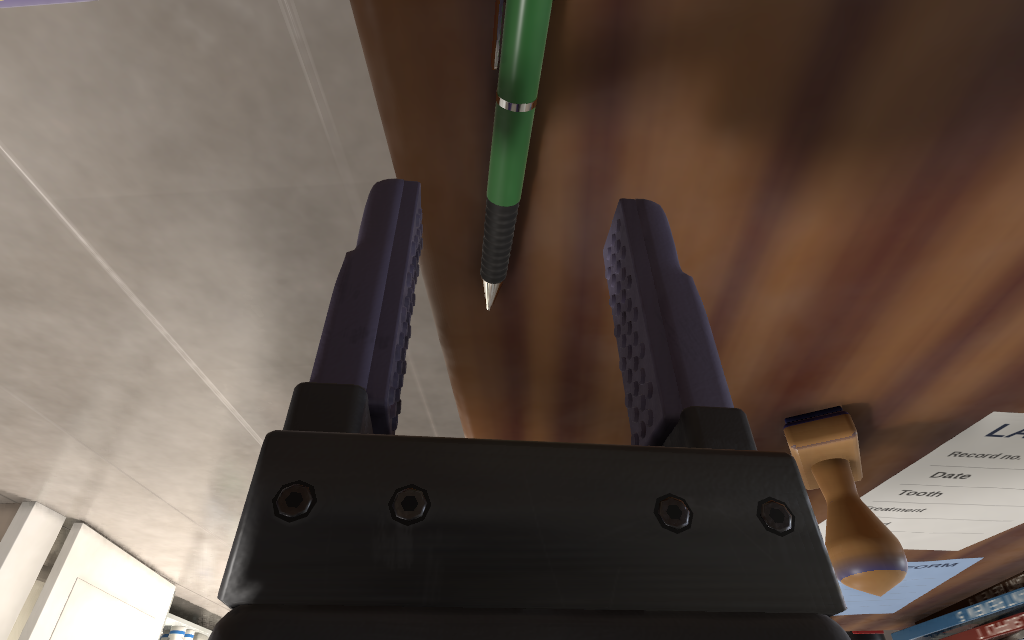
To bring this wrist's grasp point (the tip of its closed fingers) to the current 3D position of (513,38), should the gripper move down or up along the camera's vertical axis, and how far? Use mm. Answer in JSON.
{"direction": "up", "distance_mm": 40}

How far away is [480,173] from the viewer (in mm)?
164

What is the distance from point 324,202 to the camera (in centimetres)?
111.5

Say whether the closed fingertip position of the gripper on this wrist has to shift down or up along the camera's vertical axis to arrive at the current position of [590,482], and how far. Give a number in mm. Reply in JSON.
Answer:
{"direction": "down", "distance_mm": 43}

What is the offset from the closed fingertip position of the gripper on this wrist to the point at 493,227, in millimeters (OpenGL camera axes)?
(-7, 4, -40)

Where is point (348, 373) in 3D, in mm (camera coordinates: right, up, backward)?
(-25, -8, -87)

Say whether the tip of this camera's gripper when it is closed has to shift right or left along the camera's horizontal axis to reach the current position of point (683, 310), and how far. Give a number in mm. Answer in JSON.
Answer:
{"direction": "right", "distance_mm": 30}

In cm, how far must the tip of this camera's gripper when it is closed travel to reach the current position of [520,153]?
2.9

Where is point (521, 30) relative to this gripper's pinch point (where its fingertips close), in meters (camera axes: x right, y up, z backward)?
(0.001, 0.040, 0.005)

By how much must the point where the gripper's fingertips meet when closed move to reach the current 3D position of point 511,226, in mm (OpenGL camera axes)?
(-1, 5, -41)

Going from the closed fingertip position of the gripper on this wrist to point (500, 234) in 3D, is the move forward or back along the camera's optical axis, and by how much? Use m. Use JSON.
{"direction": "forward", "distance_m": 0.042}

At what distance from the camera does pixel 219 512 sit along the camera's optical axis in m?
2.405

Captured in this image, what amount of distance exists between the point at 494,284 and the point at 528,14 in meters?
0.087

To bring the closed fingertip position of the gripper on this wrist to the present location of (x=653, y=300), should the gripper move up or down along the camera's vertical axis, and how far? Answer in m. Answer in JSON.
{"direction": "down", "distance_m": 0.020}

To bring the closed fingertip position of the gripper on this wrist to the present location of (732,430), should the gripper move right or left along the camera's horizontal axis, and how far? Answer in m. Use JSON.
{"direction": "right", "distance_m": 0.033}

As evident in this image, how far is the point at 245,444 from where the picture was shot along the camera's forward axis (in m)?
1.918

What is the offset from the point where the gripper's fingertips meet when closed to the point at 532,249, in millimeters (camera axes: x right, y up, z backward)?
(6, 0, -60)

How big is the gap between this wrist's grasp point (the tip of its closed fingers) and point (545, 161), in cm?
4.1
